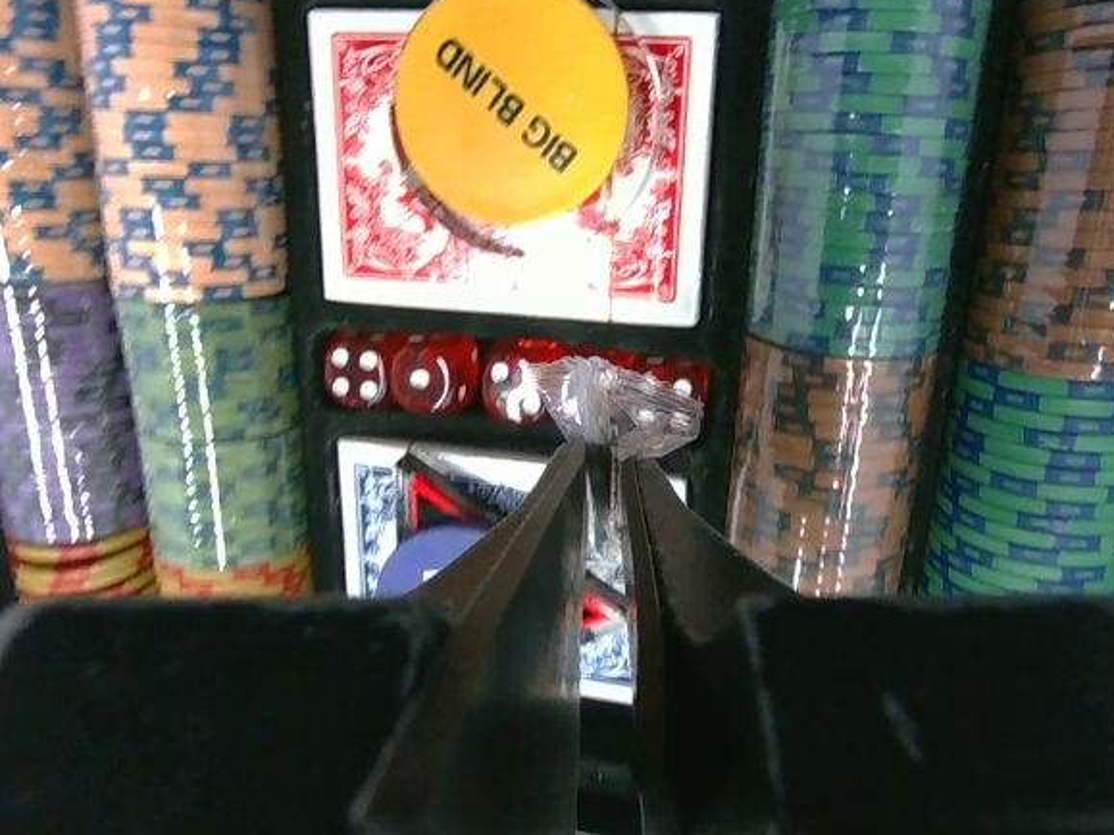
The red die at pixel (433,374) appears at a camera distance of 18.4 cm.
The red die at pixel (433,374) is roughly 2.1 cm across.
